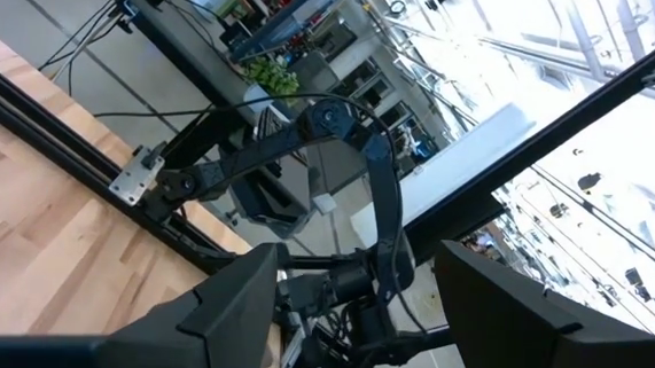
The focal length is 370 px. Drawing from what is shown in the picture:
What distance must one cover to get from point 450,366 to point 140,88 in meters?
3.909

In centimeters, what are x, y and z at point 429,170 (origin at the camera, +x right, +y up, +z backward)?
(103.0, 13.7, -376.5)

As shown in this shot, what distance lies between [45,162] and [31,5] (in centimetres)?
255.3

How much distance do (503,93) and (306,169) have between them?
14.048 feet

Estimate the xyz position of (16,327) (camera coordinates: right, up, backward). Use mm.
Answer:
(-339, -156, -395)

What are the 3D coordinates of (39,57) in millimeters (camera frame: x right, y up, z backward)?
(-1653, 724, -2110)

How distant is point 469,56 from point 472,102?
60.2cm

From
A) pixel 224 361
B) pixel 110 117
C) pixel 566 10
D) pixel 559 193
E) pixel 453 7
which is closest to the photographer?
pixel 224 361

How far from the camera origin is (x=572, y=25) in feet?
11.552

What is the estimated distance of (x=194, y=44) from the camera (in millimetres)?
1065

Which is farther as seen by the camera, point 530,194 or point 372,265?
point 530,194

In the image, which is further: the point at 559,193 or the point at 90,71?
the point at 559,193

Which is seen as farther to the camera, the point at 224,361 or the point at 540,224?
the point at 540,224

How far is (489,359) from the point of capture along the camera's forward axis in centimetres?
7.9

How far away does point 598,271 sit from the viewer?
4.183 metres

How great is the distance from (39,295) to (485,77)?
5339 millimetres

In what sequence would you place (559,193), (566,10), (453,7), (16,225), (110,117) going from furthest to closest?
(453,7) → (559,193) → (566,10) → (110,117) → (16,225)

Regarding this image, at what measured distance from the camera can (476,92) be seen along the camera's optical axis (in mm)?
5022

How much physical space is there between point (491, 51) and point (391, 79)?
130.4 centimetres

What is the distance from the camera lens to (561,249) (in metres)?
4.375

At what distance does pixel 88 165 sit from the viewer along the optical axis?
2.028 ft

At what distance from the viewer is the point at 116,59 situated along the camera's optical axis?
2.709m

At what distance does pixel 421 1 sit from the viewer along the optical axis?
16.270ft
